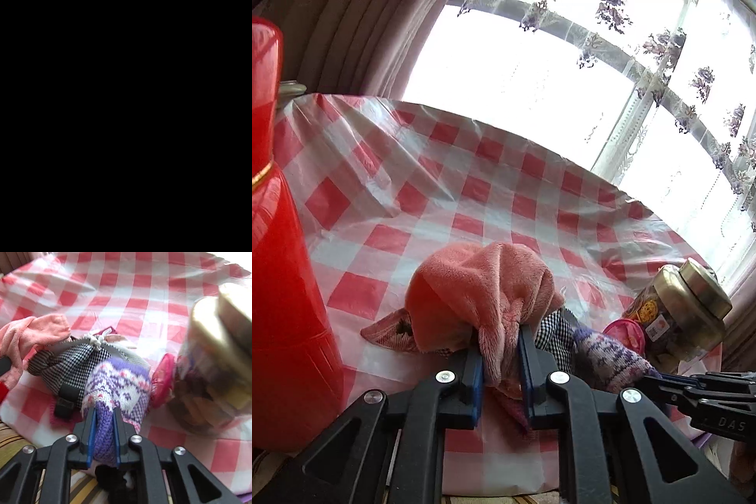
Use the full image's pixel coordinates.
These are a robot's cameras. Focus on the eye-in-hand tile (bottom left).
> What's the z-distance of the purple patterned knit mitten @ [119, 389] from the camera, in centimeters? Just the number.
13.4
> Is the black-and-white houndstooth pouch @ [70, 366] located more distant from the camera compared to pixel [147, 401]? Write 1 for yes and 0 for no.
1
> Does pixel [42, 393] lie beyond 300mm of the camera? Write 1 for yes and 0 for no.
0
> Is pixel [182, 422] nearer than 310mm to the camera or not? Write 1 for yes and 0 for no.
1
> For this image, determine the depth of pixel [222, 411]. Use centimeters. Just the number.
12.5
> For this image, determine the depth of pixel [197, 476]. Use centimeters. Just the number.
5.4
